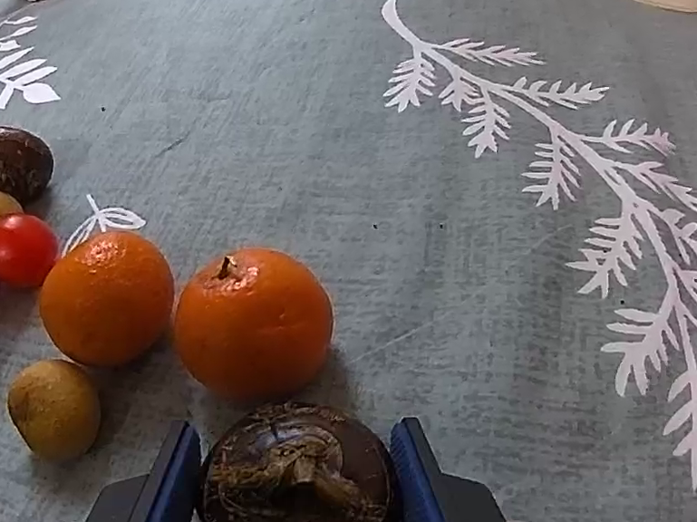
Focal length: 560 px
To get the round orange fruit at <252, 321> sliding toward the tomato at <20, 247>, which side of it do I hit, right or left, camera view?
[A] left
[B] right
[B] right
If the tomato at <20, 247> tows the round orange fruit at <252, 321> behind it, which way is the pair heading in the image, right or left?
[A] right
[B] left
[B] left
